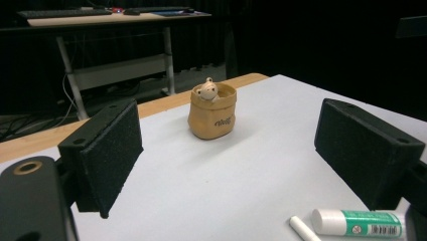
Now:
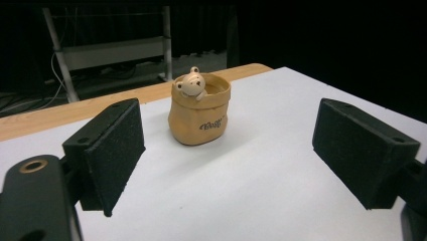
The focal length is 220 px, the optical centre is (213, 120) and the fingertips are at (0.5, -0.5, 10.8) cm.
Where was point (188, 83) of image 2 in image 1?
[205, 89]
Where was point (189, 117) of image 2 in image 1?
[206, 117]
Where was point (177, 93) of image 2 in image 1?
[196, 98]
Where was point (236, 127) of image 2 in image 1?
[241, 124]
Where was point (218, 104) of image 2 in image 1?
[228, 105]
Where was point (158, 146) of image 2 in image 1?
[181, 141]
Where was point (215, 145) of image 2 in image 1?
[226, 138]
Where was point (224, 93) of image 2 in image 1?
[232, 96]
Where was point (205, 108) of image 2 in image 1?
[219, 109]
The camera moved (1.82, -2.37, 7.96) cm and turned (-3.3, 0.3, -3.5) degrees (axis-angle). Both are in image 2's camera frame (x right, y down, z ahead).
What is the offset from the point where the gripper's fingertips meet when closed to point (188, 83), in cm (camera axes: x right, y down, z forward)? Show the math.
Same point in image 1: (205, 89)
Lens distortion: small
Without the rotation = (205, 89) rotated by (3.3, -0.3, 3.5) degrees = (206, 75)
Disparity in x = 206 - 188 = 18 px
Pixels from centre = 206 - 213 = -7 px
Depth = (focal length * move right - pixels from centre * move ahead) / disparity = (220 * 1.82 - (-7) * 7.96) / 18 = (400.4 - (-55.72)) / 18 = 456.12 / 18 = 25.3 cm
Right of the camera = (x - centre x) * depth / focal length = (188 - 213) * 25.3 / 220 = -2.9 cm
Down from the camera = (y - centre y) * depth / focal length = (83 - 120) * 25.3 / 220 = -4.3 cm
Offset = (right, down, depth) - fingertips = (-2.9, -4.3, 25.3) - (0.5, -0.5, 10.8) = (-3.4, -3.8, 14.5) cm
Would the fingertips close on that exact spot? no
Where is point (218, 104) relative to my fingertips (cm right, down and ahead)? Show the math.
Same point in image 1: (228, 105)
Lens distortion: small
Without the rotation = (228, 105) rotated by (3.3, -0.3, 3.5) degrees = (228, 93)
Disparity in y = 93 - 104 = -11 px
Pixels from centre = 93 - 120 = -27 px
Depth = (focal length * move down - pixels from centre * move ahead) / disparity = (220 * (-2.37) - (-27) * 7.96) / (-11) = (-521.4 - (-214.92)) / (-11) = -306.48 / (-11) = 27.9 cm
Right of the camera = (x - centre x) * depth / focal length = (218 - 213) * 27.9 / 220 = 0.6 cm
Down from the camera = (y - centre y) * depth / focal length = (104 - 120) * 27.9 / 220 = -2.0 cm
Offset = (right, down, depth) - fingertips = (0.6, -2.0, 27.9) - (0.5, -0.5, 10.8) = (0.1, -1.5, 17.1) cm
Would the fingertips close on that exact spot? no
